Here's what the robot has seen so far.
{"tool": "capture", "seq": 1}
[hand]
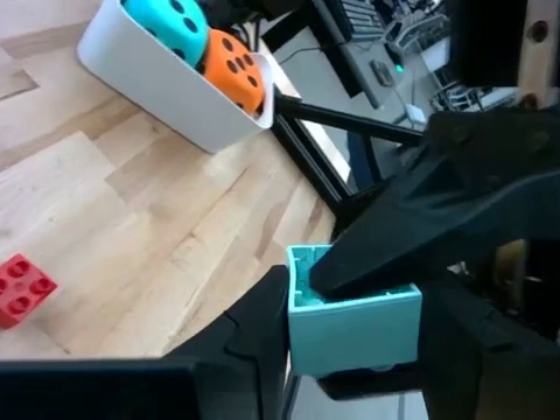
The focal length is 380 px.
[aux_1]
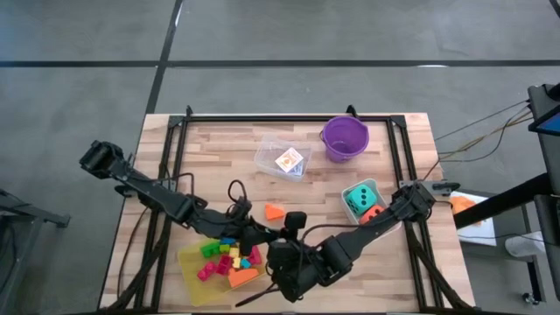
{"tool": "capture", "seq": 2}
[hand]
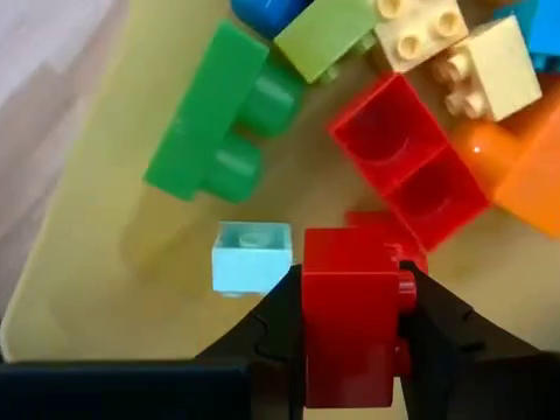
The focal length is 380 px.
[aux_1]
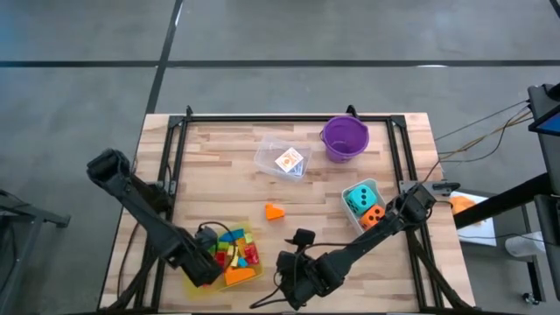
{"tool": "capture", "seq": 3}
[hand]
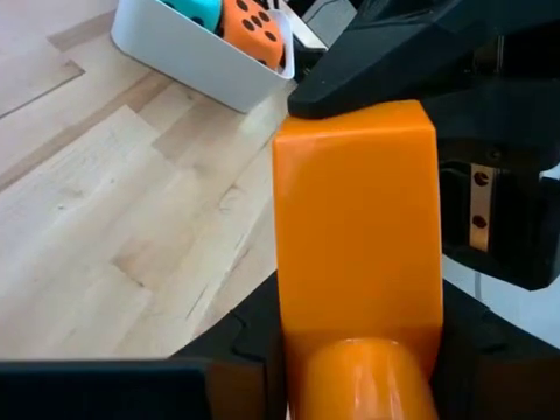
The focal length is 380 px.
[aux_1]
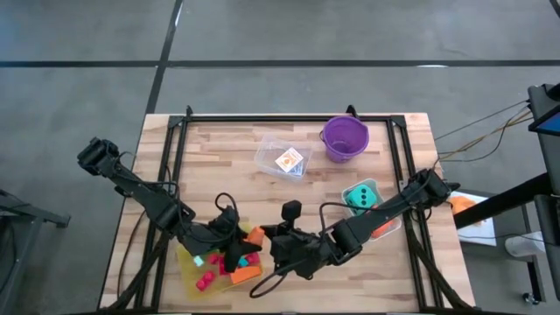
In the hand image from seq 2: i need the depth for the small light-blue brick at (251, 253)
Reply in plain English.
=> I'd estimate 15.6cm.
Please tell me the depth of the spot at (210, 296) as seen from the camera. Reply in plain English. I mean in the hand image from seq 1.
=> The camera is 37.8cm from the spot at (210, 296).
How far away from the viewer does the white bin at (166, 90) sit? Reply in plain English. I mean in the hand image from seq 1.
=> About 38.3cm.
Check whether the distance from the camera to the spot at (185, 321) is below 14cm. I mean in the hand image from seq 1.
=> No
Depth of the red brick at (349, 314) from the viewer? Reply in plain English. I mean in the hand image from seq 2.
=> Estimated at 7.8cm.
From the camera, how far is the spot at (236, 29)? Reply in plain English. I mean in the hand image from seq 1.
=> The spot at (236, 29) sits about 55.8cm away.
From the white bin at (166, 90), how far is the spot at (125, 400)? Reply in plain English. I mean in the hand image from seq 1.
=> Roughly 38.3cm in a straight line.
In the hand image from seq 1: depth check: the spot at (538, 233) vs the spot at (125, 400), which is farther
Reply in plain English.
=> It would be the spot at (538, 233).
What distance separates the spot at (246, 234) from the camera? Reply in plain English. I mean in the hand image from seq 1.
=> Around 45.8cm.
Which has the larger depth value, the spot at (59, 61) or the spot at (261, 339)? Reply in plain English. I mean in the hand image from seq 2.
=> Farther: the spot at (59, 61)
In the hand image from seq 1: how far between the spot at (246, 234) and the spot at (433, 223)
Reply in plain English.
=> The distance is about 37.5cm.
